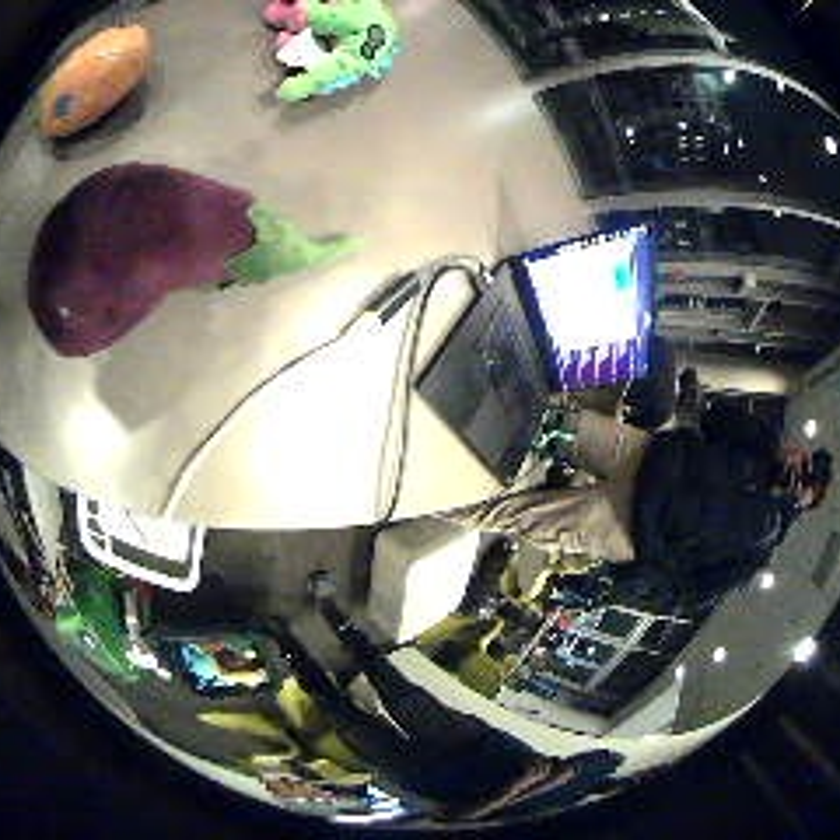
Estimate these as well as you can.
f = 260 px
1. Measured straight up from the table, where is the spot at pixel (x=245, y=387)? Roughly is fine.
0 mm
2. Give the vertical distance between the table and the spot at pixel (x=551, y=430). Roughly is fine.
27 mm
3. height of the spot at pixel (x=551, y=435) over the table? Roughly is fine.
31 mm
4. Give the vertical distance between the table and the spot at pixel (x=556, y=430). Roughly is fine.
38 mm
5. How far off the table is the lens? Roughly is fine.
214 mm
